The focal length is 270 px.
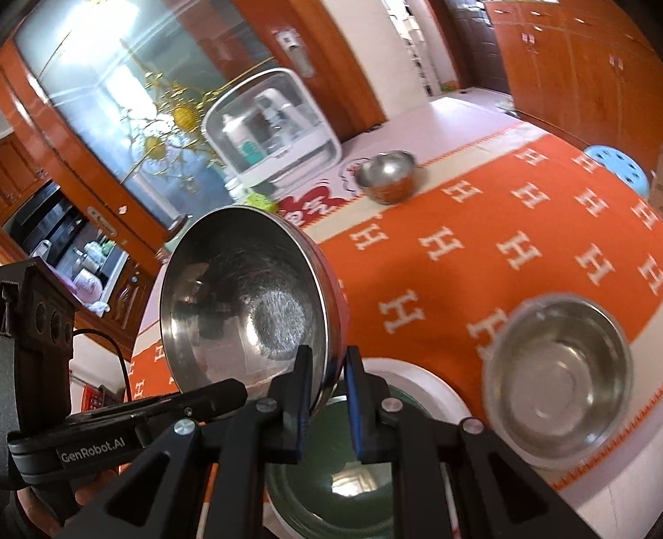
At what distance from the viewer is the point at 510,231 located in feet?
0.973

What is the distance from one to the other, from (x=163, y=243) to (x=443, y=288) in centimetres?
88.9

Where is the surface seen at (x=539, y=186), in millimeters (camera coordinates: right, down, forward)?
(325, -135, 311)

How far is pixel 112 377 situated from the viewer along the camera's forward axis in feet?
3.692

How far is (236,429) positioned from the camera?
2.42 inches

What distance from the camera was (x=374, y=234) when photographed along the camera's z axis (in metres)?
0.415

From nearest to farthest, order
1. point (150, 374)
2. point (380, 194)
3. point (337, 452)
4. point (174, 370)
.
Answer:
1. point (174, 370)
2. point (337, 452)
3. point (380, 194)
4. point (150, 374)

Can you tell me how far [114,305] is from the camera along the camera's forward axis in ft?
3.926

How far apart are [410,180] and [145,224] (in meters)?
0.825

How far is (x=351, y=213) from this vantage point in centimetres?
47.5

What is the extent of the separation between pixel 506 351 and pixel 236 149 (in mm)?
652

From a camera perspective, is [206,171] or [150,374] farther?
[206,171]

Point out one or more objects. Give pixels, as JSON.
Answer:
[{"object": "blue stool", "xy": [620, 164]}]

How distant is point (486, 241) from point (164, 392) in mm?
612

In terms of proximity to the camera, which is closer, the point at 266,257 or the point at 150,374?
the point at 266,257

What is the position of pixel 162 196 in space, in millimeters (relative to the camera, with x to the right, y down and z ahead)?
(-491, -220, 651)

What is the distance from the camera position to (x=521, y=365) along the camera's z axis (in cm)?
19.3

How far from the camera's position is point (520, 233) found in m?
0.288
